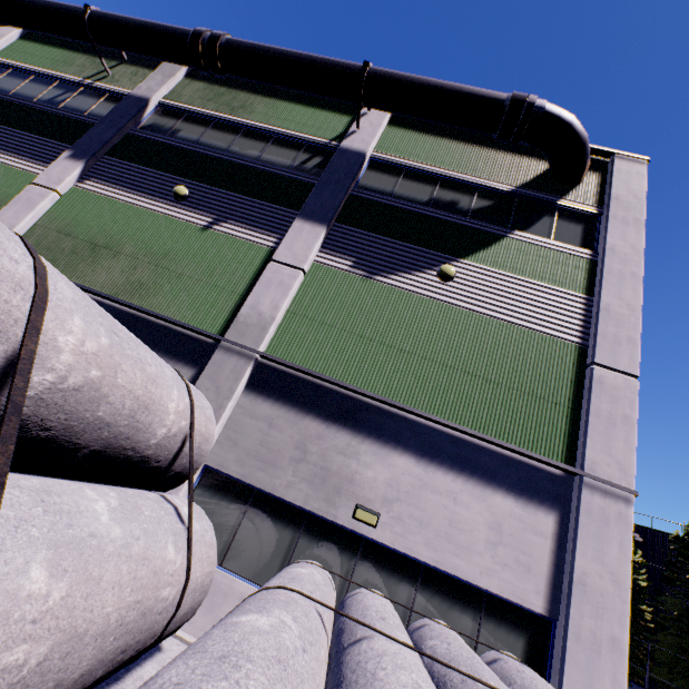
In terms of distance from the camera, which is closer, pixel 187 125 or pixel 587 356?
pixel 587 356

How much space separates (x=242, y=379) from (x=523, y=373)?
6.30 metres

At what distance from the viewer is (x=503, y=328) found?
337 inches

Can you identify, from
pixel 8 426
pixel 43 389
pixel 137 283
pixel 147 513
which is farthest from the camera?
pixel 137 283

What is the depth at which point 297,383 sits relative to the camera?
8.00m

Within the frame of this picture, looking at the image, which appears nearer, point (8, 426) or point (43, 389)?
point (8, 426)

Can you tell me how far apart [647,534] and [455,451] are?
39560 millimetres

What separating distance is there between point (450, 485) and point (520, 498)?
1.35m

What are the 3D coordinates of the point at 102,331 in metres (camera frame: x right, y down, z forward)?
(-2.51, -0.14, 3.68)

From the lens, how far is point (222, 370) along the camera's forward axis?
7.92m

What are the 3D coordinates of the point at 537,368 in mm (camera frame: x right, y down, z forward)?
(4362, 551, 8105)

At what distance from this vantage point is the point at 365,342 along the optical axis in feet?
27.6

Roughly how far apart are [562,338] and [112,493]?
359 inches

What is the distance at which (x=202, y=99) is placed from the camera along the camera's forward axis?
1265 cm

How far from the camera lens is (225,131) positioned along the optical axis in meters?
12.1

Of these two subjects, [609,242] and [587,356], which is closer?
[587,356]

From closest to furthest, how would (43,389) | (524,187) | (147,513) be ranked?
1. (43,389)
2. (147,513)
3. (524,187)

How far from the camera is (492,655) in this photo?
5427 mm

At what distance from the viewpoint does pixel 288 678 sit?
2041 mm

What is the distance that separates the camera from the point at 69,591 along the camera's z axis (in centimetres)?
272

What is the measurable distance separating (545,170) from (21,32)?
21.3 m

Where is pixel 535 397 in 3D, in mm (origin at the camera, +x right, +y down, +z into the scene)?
(4179, 1164, 7814)

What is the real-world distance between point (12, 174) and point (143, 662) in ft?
45.1
